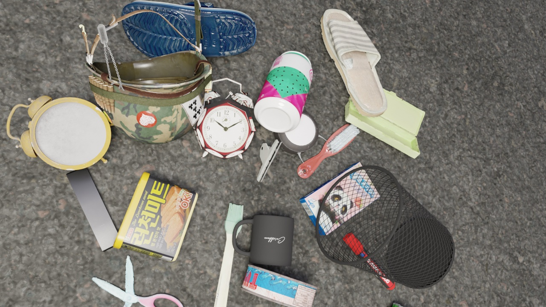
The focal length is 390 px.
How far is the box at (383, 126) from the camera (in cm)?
87.9
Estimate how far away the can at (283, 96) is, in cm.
77.0
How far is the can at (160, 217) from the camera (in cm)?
67.8
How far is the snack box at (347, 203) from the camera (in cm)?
81.4
